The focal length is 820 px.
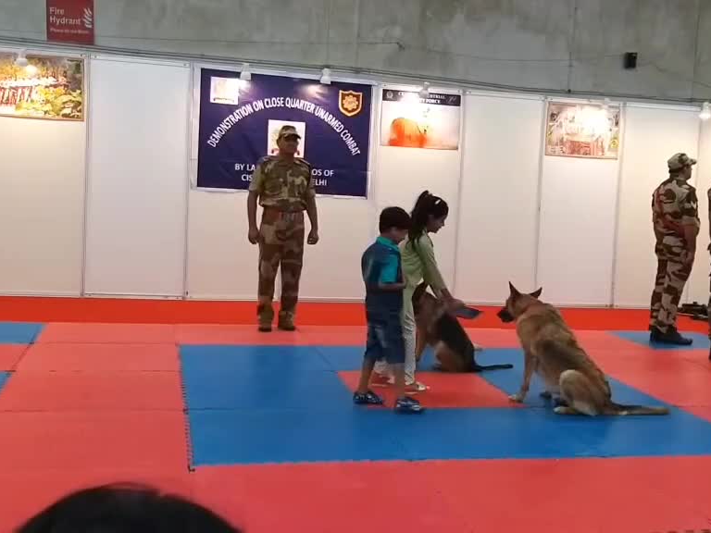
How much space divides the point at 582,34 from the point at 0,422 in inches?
416

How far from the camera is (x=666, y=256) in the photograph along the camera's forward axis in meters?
9.81

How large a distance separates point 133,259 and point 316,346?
4.27 m

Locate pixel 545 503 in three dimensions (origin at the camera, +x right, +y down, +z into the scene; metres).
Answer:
(0.99, 1.24, 4.24)

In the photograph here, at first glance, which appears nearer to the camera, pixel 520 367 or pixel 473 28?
pixel 520 367

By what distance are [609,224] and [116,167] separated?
754 centimetres

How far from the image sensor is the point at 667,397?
6898 millimetres

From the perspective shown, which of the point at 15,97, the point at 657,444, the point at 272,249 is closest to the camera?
the point at 657,444

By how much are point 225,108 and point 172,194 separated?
143 cm

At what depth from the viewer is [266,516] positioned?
396 centimetres

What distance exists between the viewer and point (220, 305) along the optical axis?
11.4 m

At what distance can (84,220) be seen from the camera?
37.8 ft

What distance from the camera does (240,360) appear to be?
25.2 feet

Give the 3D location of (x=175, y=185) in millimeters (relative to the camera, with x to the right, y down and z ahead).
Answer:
(-2531, -1141, 11681)

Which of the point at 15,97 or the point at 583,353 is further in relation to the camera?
the point at 15,97

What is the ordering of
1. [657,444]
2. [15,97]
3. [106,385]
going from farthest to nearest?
[15,97] > [106,385] > [657,444]

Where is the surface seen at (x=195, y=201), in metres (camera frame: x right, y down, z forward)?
(-2.26, -0.93, 11.74)

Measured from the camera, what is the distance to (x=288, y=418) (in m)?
5.76

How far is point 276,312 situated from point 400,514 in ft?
23.7

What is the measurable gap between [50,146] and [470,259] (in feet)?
20.4

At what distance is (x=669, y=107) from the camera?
13010mm

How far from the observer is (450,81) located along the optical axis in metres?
12.4
